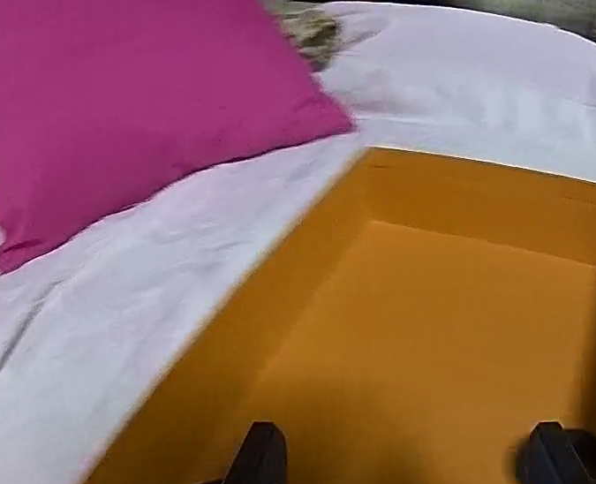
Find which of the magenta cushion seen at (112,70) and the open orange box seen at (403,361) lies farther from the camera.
magenta cushion

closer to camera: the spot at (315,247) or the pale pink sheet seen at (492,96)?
spot at (315,247)

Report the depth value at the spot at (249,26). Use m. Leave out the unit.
0.568

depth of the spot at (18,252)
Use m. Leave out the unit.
0.452

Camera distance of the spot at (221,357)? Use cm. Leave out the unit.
26.4

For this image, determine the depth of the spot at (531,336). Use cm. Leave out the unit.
27.8

